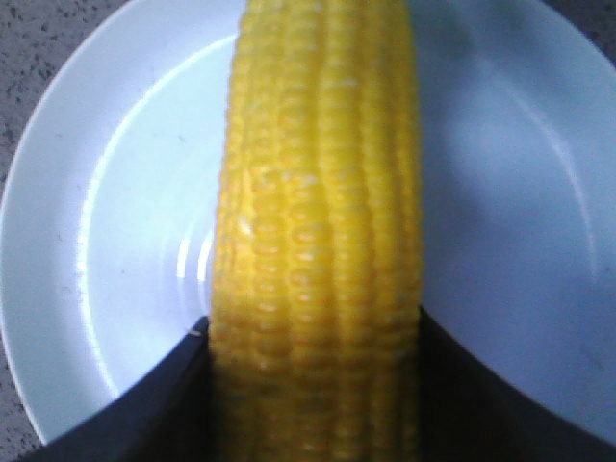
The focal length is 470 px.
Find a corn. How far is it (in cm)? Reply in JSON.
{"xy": [315, 295], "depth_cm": 8.6}
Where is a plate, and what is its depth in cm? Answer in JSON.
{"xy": [110, 196], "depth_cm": 14.8}
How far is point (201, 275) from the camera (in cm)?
14.7
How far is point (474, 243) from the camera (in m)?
0.130
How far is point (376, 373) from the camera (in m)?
0.091
